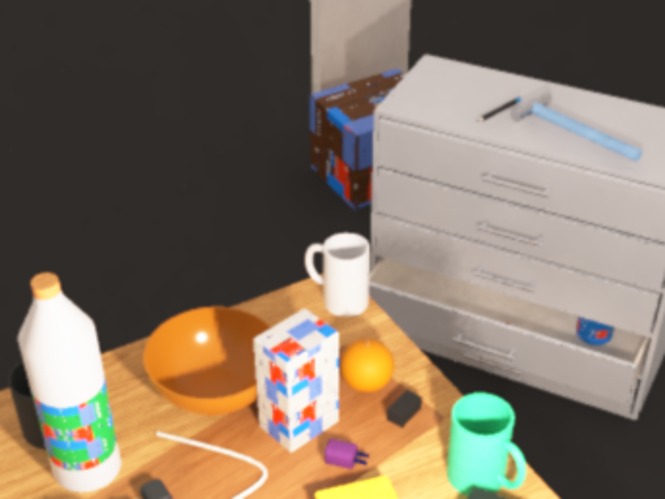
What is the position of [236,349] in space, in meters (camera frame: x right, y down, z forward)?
(-0.137, 0.142, 1.574)

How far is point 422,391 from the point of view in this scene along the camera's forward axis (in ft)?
5.035

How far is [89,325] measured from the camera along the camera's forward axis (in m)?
1.285

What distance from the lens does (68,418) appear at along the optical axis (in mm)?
1311

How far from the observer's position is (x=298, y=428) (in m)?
1.430

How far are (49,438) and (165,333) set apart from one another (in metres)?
0.257

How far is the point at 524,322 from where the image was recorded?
2.681 metres

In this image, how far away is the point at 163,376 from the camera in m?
1.523

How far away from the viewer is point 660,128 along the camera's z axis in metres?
2.402

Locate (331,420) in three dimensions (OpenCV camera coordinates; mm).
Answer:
(-1, 230, 1477)

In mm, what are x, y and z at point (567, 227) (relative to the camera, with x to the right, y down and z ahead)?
(498, -44, 2392)

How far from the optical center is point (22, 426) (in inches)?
56.85

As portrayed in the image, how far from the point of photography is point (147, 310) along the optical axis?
294.0cm
